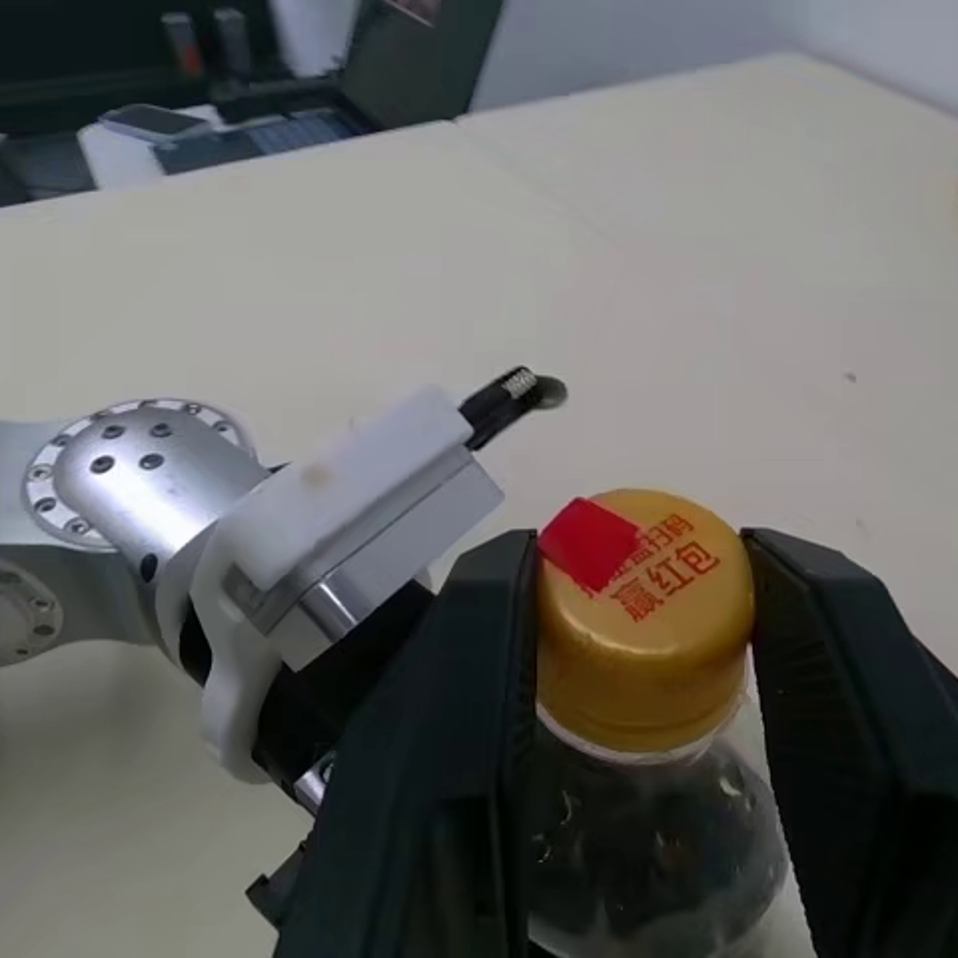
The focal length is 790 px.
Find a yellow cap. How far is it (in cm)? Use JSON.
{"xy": [641, 657], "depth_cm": 8.7}
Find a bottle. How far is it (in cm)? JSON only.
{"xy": [677, 707], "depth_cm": 9.1}
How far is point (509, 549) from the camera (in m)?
0.089
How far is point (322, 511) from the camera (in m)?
0.129
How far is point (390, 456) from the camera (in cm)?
13.9
